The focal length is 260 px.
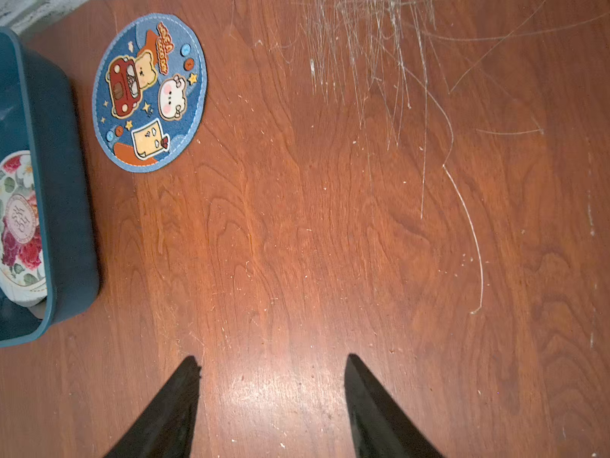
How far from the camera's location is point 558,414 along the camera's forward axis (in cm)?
21.7

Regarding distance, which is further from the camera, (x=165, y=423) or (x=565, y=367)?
(x=565, y=367)

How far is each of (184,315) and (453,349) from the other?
0.266 m

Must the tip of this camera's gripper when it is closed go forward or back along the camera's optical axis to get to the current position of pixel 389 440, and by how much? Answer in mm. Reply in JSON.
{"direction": "back", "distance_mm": 30}

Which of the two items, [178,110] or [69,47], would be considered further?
[69,47]

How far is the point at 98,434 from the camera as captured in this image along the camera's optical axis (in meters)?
0.315

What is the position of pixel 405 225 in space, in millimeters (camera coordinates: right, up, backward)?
(84, 3, -235)

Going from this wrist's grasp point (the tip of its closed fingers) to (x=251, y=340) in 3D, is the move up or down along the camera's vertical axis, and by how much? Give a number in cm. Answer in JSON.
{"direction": "down", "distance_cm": 6.0}

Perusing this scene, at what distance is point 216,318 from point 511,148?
0.302 metres

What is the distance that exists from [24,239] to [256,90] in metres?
0.357

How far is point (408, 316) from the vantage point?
0.772 ft

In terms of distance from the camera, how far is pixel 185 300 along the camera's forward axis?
11.14 inches

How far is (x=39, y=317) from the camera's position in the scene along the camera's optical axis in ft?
1.075

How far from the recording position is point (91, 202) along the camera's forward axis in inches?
12.33

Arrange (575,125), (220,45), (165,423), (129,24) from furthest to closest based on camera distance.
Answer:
(129,24) → (220,45) → (575,125) → (165,423)

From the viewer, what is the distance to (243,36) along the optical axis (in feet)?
0.864

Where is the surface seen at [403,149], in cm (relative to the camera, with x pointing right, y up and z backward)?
(8.3, 6.5, -23.4)

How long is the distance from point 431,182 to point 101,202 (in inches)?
15.07

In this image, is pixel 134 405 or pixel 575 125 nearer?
pixel 575 125

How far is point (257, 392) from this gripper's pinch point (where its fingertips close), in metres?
0.206

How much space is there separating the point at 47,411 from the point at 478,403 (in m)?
0.543

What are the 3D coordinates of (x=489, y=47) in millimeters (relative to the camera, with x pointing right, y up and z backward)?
(144, 134, -221)

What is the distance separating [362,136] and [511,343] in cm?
19.4

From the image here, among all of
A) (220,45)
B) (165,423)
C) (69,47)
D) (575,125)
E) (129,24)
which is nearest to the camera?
(165,423)

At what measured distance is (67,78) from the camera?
31.2 cm

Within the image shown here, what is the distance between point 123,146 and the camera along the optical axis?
0.298m

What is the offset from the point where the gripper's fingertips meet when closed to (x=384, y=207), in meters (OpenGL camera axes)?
(0.079, 0.068, -0.143)
